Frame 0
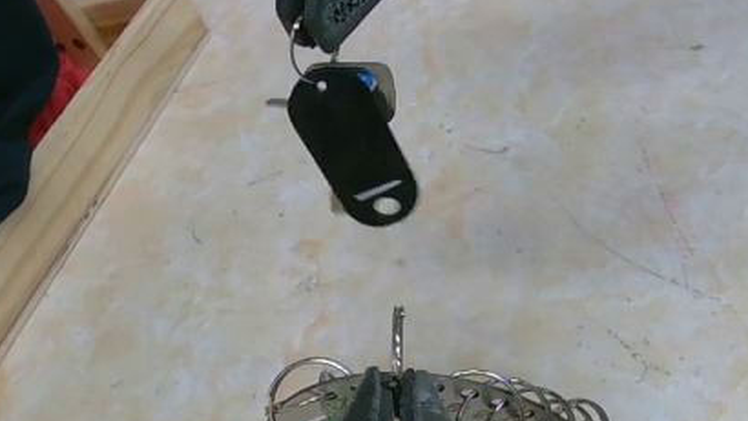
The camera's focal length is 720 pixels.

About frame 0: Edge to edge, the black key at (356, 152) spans 2.0 cm.
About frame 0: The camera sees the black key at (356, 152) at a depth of 17.9 cm.
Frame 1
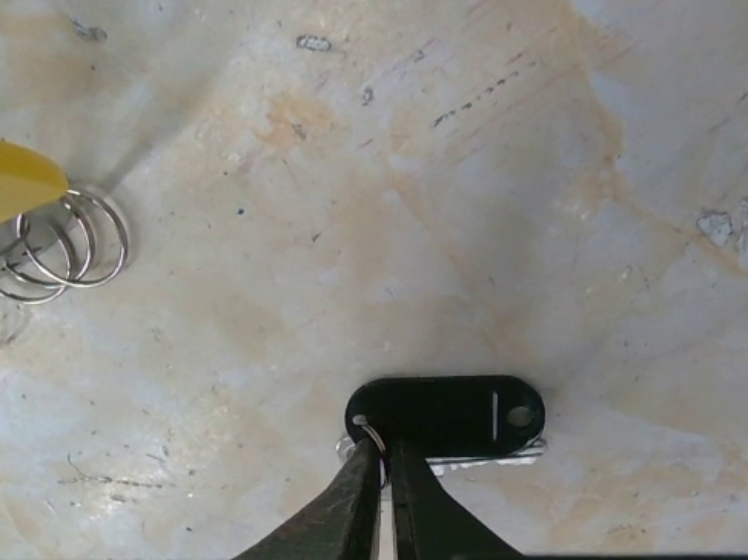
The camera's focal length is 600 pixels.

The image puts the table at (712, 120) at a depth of 11.0 cm.
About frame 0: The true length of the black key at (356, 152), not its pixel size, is 4.4 cm.
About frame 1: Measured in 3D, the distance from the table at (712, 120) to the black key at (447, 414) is 8.2 cm.
